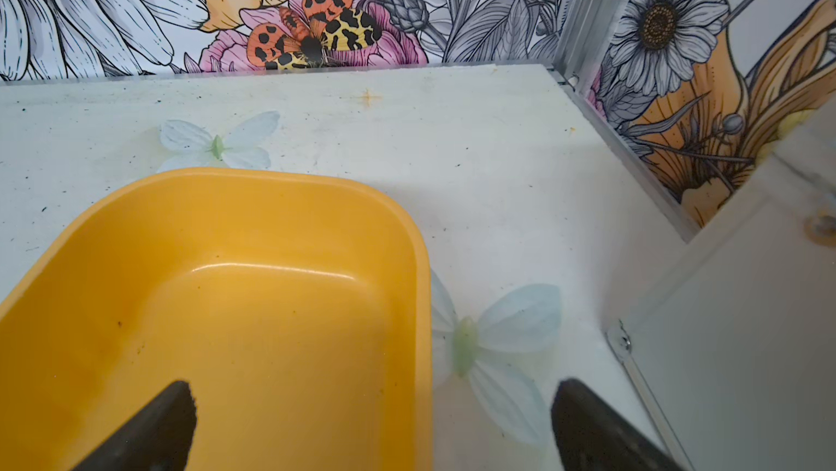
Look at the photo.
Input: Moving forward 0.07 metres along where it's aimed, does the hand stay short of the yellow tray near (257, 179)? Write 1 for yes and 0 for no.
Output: 1
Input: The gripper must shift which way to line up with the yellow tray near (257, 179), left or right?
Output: left
